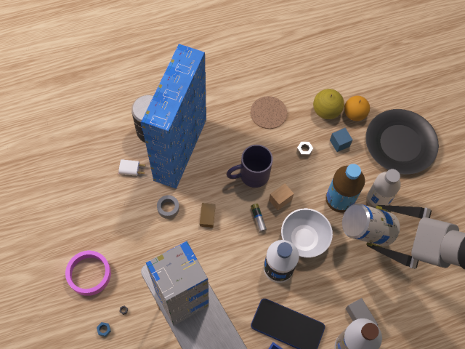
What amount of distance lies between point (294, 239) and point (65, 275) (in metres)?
0.511

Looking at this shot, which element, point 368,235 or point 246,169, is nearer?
point 368,235

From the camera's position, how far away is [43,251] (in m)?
1.418

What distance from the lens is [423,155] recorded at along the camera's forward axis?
5.023ft

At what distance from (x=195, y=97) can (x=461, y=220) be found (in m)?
0.669

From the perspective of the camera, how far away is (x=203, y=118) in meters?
1.524

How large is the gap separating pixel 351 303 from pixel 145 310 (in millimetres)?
437

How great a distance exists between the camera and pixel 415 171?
1507mm

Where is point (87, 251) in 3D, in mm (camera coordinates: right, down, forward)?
(-315, 167, 1397)

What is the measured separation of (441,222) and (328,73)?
1.832 ft

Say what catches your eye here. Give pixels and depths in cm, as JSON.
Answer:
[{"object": "bottle", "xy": [383, 188], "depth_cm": 138.8}]

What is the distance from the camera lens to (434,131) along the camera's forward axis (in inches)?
61.08

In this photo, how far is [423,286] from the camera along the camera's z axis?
1409 mm

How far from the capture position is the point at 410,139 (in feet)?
5.098

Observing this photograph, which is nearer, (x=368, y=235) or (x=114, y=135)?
(x=368, y=235)

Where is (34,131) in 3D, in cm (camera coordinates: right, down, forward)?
(-47.4, -10.2, 153.9)

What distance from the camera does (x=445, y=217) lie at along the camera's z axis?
1.477 metres

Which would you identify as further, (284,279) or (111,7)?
(111,7)
